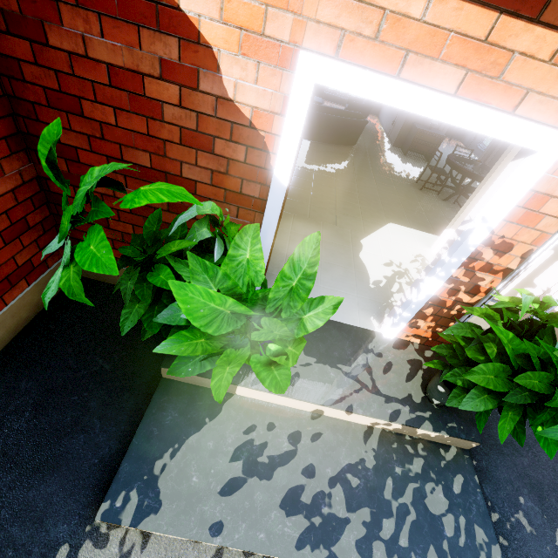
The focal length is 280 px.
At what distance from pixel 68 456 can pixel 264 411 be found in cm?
153

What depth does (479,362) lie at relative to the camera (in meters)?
1.98

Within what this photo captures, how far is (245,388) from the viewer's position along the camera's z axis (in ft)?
8.11

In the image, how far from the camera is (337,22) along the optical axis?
5.00ft

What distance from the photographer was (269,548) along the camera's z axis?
190 centimetres

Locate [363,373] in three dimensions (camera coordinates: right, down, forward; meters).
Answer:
(0.85, 0.95, 2.81)

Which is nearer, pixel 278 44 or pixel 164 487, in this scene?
pixel 278 44

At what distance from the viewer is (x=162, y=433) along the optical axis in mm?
2229

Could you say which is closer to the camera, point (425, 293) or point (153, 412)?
point (153, 412)

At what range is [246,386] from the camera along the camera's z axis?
2.45 meters

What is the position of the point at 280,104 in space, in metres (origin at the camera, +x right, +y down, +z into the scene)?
(0.01, -1.14, 1.82)

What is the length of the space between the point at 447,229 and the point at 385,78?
143 inches

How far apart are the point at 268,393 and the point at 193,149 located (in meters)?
2.10

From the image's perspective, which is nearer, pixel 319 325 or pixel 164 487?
pixel 319 325

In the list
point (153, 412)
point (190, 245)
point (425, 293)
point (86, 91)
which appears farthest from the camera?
point (425, 293)

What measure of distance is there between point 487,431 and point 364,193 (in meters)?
4.54

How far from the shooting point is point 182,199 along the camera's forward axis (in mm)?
1475

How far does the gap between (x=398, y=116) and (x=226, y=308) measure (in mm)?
10919

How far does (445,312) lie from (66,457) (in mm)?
3561

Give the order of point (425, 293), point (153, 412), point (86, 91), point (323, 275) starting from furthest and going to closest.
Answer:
point (323, 275) > point (425, 293) > point (153, 412) > point (86, 91)

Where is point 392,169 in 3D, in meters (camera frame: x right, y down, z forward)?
(3.06, -2.94, 7.50)

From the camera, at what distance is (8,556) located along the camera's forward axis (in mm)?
1722

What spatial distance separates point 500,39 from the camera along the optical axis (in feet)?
4.88
